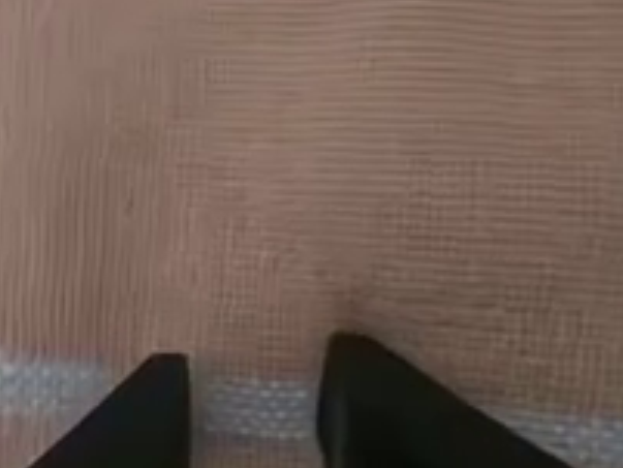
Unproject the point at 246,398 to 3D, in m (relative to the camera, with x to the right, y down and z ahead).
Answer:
(-0.007, 0.018, 0.111)

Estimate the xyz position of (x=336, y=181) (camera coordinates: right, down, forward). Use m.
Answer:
(0.002, -0.006, 0.113)

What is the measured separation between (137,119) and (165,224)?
13mm

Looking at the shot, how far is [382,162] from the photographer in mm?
113

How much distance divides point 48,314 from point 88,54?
1.25 inches

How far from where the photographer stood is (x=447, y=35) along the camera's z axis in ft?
0.373

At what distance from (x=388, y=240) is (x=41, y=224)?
41 millimetres

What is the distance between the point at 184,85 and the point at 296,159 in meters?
0.016

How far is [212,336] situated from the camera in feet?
0.369

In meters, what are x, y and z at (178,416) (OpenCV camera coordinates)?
(-0.012, 0.016, 0.089)

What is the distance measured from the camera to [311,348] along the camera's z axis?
0.364 ft

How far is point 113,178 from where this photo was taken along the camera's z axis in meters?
0.117

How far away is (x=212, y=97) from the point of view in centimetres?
11.7

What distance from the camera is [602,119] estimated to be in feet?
0.362

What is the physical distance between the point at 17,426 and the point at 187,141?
3.9 cm

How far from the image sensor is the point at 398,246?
0.365 ft

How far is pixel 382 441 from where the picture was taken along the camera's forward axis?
88 millimetres
